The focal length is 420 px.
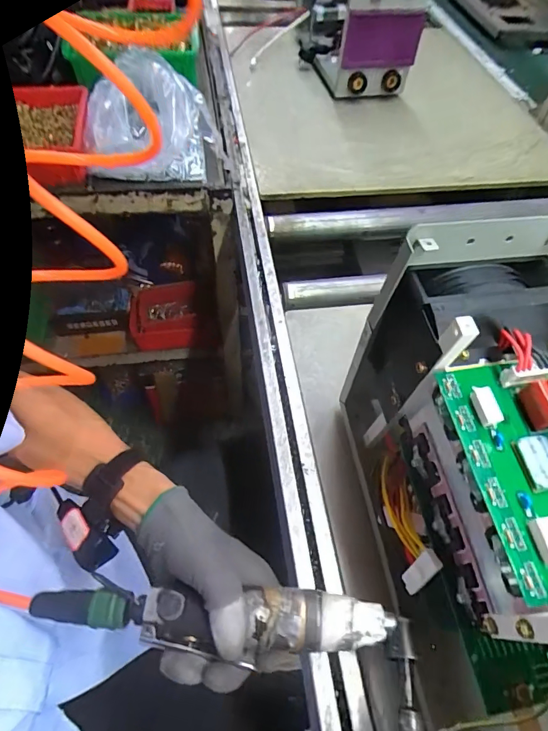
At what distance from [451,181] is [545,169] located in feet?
0.650

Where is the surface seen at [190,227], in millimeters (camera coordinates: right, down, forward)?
(-206, -340, 1044)

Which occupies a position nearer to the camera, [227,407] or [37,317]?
[37,317]

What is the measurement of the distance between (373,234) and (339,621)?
0.592 meters

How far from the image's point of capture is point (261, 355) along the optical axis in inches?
20.61

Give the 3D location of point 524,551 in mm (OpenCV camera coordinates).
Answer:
(136, 101, 231)

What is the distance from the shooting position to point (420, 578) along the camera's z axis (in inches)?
11.97

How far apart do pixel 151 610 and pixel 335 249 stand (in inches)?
35.59

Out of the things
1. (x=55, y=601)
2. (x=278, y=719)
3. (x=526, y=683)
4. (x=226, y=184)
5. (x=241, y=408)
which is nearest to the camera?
(x=526, y=683)

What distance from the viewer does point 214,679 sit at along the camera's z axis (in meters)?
0.292

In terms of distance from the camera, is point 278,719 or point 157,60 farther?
point 278,719

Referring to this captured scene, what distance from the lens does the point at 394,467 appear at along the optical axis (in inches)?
14.74

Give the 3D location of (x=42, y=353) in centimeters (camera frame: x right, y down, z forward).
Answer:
(-16.3, -0.8, 29.9)

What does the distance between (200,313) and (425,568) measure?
2.558 ft

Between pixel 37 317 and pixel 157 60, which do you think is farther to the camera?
pixel 37 317

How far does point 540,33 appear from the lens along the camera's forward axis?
3.507ft

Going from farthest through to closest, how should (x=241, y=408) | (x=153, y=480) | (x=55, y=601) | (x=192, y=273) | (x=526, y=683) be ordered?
1. (x=241, y=408)
2. (x=192, y=273)
3. (x=153, y=480)
4. (x=55, y=601)
5. (x=526, y=683)

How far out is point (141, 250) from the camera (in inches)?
39.72

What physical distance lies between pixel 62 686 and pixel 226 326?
66.5cm

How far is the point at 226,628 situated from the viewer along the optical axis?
29.0 cm

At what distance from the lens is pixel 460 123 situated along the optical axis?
2.640 ft

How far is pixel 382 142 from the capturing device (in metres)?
0.789

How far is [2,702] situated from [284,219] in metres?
0.648
